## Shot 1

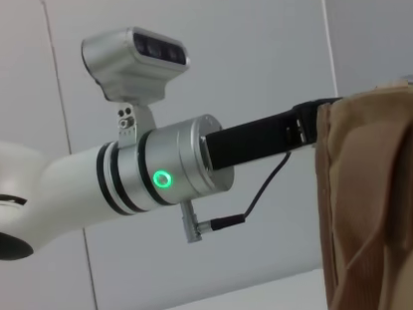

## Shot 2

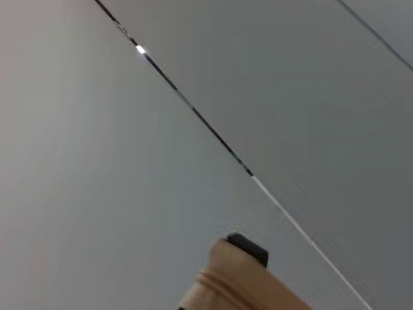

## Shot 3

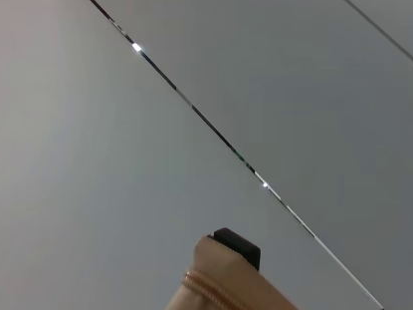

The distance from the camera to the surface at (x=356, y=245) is 833 mm.
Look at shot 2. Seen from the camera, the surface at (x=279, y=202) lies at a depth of 874 mm.
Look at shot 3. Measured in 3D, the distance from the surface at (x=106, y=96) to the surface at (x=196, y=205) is 227 mm.
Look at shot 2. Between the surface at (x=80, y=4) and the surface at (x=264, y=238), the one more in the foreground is the surface at (x=264, y=238).
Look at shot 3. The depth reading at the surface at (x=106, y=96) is 944 mm.
